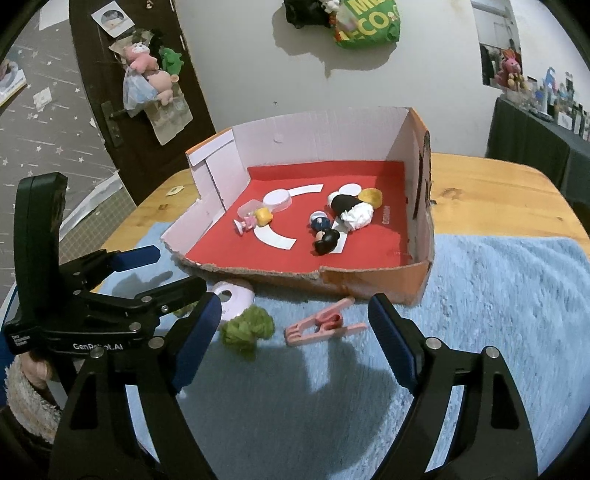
farther from camera (point <169, 107> vs point <260, 339>): point <169, 107>
Distance (point <472, 165>, point <131, 124>): 141.4 centimetres
point <260, 339> → point <216, 140> length: 28.0 centimetres
